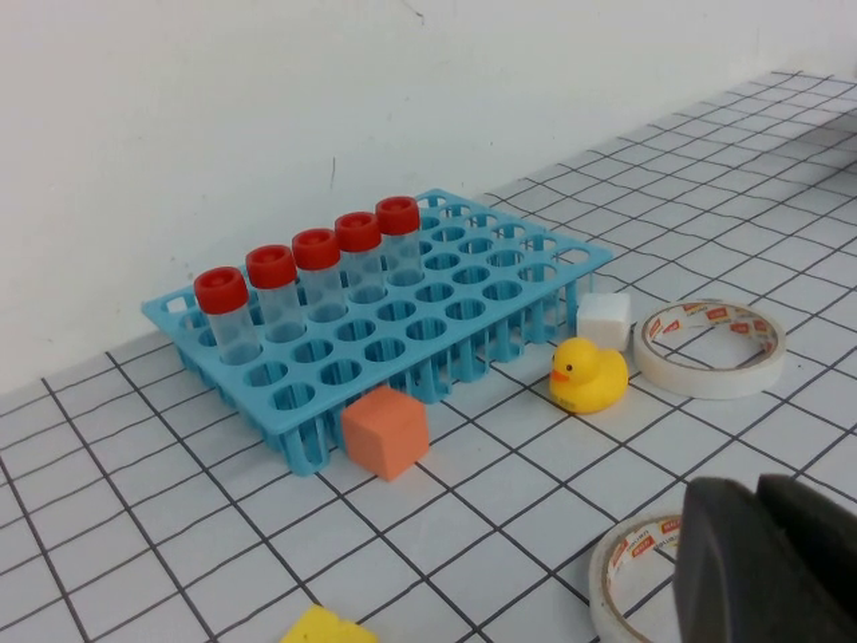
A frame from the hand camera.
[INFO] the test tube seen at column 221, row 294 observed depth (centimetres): 45.6
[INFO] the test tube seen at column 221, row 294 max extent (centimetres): 5.8
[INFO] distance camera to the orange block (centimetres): 44.0
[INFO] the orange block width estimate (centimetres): 5.2
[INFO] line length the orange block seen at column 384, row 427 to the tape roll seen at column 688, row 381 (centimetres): 18.7
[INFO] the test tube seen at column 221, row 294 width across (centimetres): 2.3
